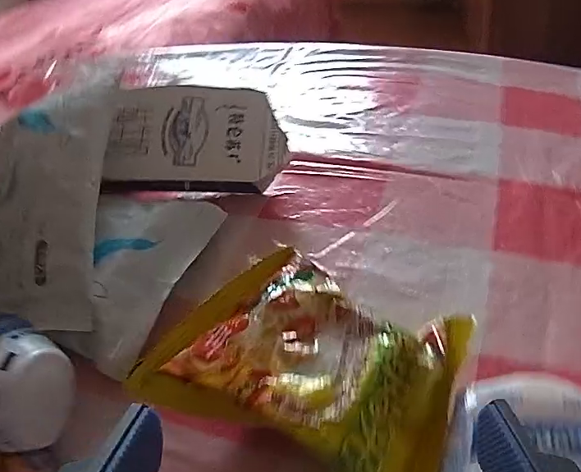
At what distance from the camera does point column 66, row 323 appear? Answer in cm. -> ~18.9 centimetres
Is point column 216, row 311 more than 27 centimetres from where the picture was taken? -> No
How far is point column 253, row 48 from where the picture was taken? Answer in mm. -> ~411 millimetres
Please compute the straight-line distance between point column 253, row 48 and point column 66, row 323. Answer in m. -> ~0.301 metres
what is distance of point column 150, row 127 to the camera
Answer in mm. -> ~254 millimetres
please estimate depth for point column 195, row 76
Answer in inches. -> ~15.2 inches
